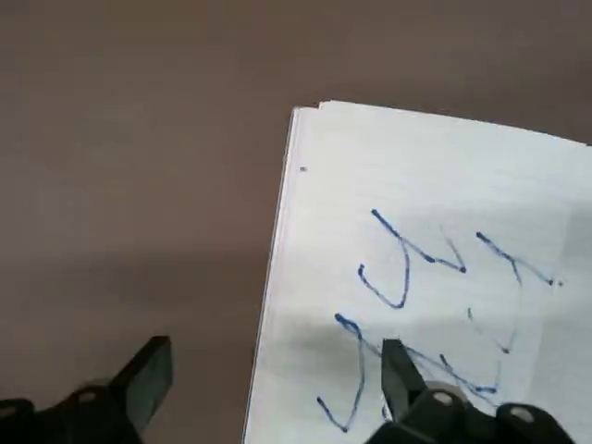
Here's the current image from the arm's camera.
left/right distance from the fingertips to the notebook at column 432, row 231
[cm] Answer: 7.9 cm to the right
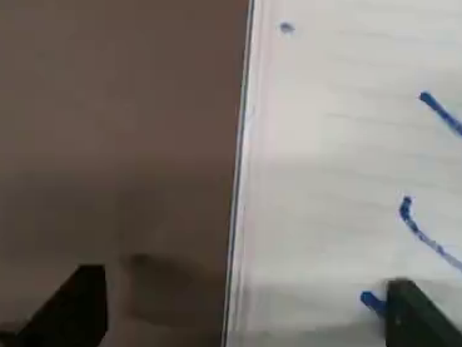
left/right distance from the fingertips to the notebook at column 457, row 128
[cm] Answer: 5.9 cm to the right
